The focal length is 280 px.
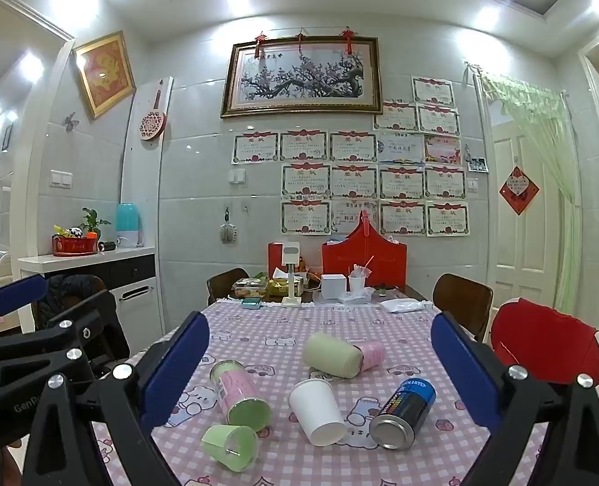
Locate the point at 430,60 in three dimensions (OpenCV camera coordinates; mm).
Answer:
(836, -1194, 1378)

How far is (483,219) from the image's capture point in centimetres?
141.0

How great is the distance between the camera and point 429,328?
2.382 feet

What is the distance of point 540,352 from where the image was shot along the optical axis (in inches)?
19.74

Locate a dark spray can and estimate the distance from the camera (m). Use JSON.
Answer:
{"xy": [404, 413], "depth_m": 0.293}

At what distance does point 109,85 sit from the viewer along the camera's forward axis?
1.318 m

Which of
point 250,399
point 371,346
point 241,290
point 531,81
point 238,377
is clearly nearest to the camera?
point 250,399

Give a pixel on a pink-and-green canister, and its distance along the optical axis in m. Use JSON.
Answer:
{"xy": [242, 395], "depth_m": 0.342}

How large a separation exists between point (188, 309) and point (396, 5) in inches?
97.26

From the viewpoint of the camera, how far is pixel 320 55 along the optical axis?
145.2 centimetres

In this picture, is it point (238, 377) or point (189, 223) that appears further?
point (189, 223)

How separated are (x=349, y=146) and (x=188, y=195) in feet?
3.319

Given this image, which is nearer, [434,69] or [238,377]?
[238,377]

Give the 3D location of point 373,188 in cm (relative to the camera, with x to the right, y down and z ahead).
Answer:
(41.0, -30.0, 148.3)

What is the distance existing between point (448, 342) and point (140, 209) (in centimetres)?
192.9

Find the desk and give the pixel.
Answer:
(365, 481)

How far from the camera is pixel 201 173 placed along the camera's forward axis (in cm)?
160.0

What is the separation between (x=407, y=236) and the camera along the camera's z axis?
4.839ft

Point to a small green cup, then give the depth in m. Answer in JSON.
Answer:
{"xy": [230, 444], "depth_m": 0.257}

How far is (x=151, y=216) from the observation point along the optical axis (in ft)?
5.367

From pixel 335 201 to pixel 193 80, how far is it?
50.67 inches
